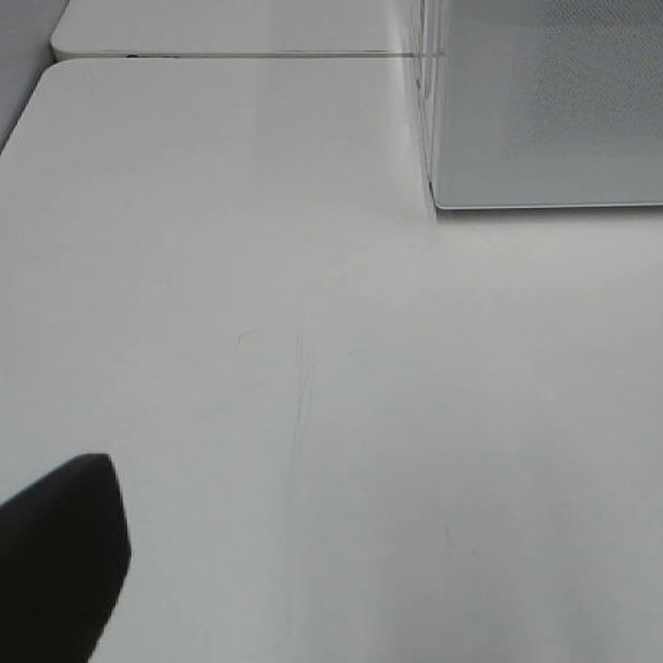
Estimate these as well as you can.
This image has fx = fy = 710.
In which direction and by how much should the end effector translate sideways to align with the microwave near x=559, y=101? It comes to 0.102 m to the right.
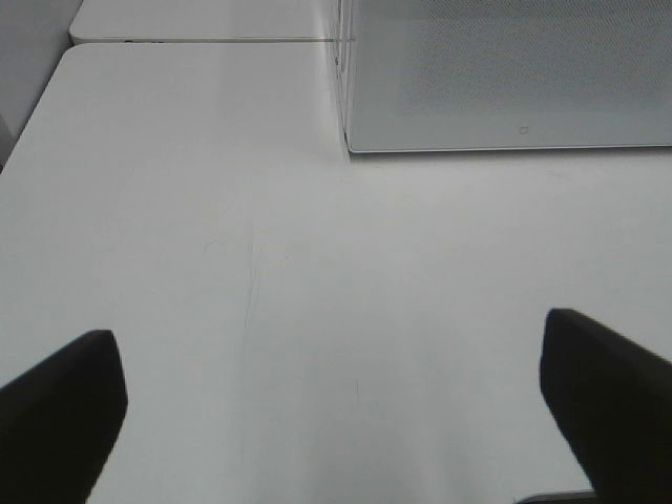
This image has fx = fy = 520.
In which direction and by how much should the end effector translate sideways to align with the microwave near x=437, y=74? It comes to 0.100 m to the right.
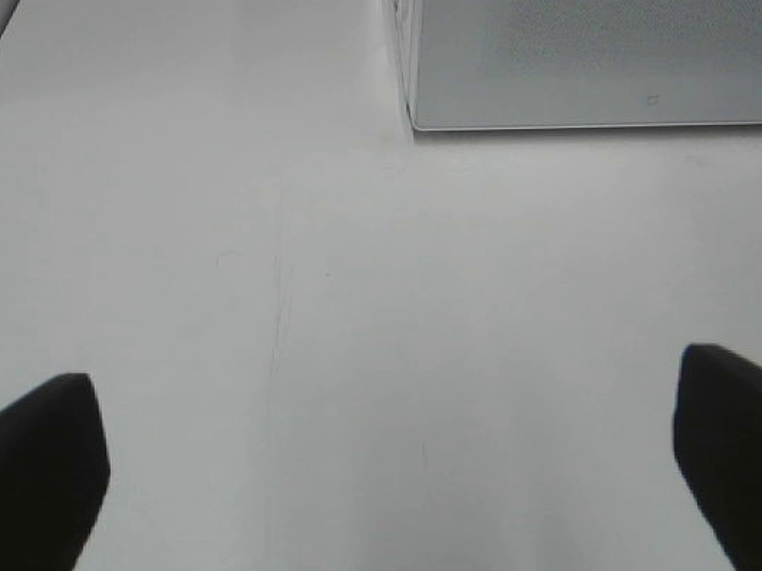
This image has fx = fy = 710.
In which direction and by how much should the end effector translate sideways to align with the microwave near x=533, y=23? It comes to 0.100 m to the right.
